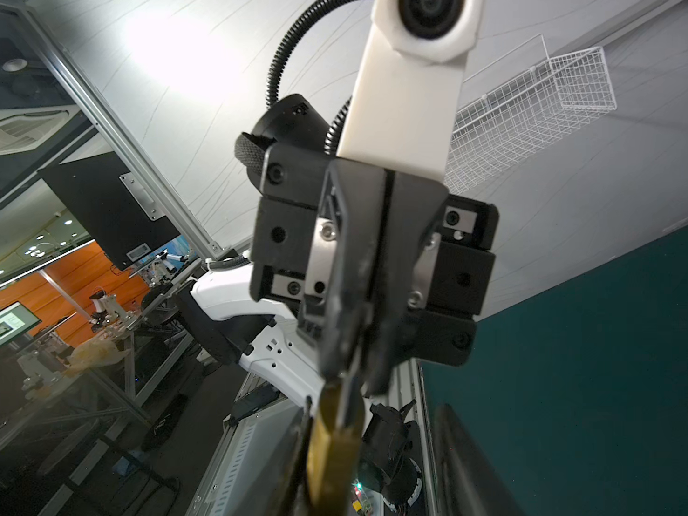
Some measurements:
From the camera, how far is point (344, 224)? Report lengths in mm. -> Around 79 mm
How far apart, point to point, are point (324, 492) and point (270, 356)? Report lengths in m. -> Around 0.400 m
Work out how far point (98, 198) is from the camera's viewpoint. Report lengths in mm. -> Around 718 mm
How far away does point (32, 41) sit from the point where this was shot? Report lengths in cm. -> Around 59.9 cm
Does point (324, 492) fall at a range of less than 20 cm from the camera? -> Yes
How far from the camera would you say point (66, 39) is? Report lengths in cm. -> Around 60.9 cm
